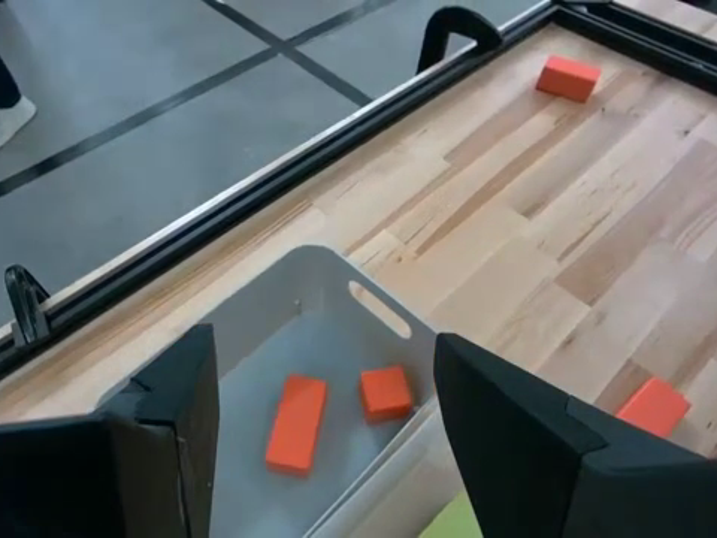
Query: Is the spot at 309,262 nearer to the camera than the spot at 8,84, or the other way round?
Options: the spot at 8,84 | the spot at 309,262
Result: the spot at 309,262
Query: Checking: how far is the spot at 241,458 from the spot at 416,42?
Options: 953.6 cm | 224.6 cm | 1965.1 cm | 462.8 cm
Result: 224.6 cm
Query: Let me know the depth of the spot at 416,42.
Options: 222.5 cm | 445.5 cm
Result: 222.5 cm
